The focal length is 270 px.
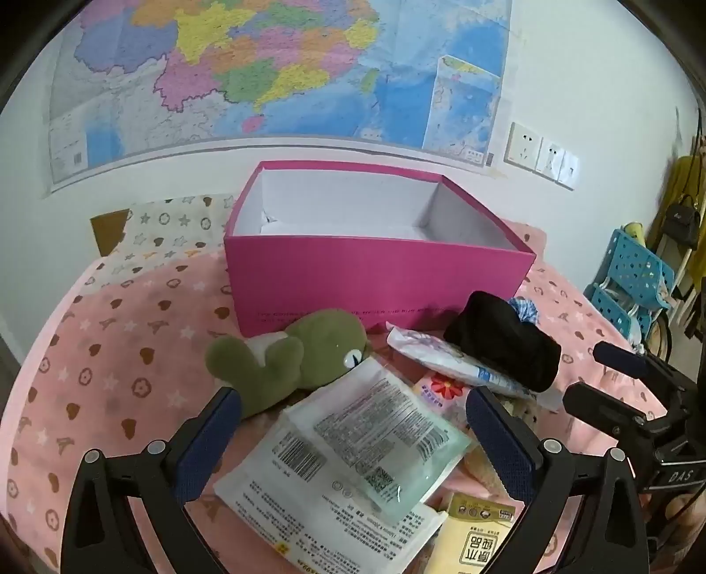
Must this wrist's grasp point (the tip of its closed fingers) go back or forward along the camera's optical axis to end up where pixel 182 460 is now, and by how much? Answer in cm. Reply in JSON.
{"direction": "back", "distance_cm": 7.2}

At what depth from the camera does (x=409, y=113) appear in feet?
1.132

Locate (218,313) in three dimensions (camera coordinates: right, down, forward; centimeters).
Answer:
(-14.1, 0.3, 25.8)

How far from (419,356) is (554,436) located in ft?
0.566

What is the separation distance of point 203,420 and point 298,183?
37.2 centimetres

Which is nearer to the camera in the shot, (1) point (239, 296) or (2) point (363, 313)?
(1) point (239, 296)

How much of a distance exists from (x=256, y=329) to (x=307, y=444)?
0.419ft

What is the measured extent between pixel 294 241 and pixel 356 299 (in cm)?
7.6

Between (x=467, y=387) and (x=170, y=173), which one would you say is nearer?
(x=467, y=387)

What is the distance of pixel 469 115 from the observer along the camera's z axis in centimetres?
35.0

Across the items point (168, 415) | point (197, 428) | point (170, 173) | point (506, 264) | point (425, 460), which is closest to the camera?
point (197, 428)

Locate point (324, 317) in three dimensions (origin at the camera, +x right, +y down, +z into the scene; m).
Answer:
(-0.021, 0.005, 0.195)

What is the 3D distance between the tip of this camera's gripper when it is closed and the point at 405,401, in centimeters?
5.3

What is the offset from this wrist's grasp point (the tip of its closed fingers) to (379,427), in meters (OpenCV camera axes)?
(0.015, 0.033, 0.018)

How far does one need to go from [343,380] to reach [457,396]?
9.0 cm

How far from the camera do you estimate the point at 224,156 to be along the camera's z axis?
1.137ft

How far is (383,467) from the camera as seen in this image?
13.0 cm

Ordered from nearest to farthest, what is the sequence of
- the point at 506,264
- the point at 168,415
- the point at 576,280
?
the point at 168,415 → the point at 506,264 → the point at 576,280

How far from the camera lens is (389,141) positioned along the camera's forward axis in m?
0.376

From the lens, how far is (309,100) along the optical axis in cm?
31.4

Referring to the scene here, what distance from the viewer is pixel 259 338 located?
174 mm

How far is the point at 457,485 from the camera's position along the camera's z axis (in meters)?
0.157

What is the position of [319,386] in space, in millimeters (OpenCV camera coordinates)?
(-24, 52, 180)

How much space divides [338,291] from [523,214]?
0.513 meters

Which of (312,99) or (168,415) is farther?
(312,99)

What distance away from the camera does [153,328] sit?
0.226 meters

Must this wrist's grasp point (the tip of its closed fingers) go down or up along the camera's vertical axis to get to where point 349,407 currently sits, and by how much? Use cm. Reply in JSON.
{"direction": "down", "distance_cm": 2.5}
